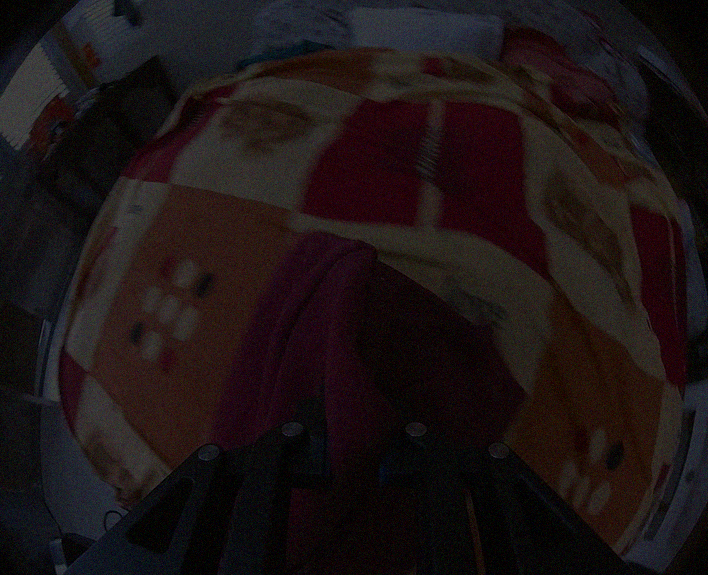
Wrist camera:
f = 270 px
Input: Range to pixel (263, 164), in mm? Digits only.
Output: 277
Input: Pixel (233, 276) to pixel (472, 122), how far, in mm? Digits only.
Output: 348
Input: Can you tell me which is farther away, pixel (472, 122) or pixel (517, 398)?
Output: pixel (472, 122)
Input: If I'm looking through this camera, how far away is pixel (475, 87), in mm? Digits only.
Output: 279
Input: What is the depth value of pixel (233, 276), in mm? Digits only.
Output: 266
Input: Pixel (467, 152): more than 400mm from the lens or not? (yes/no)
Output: No.
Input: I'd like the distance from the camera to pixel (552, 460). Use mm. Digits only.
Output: 159
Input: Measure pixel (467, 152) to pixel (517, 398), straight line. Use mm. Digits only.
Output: 263
